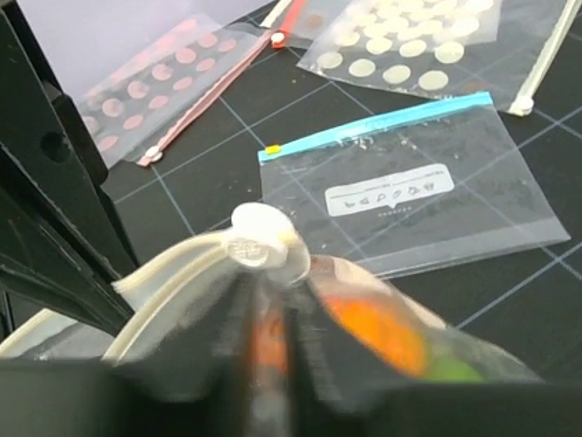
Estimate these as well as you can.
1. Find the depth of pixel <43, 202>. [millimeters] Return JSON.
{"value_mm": 154}
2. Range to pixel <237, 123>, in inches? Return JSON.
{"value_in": 23}
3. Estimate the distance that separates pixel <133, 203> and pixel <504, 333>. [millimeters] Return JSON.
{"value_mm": 364}
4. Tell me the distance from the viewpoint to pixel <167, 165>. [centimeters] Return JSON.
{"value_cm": 57}
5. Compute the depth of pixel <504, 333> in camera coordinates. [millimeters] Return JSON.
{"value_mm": 366}
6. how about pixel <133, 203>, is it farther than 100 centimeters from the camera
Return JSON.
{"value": false}
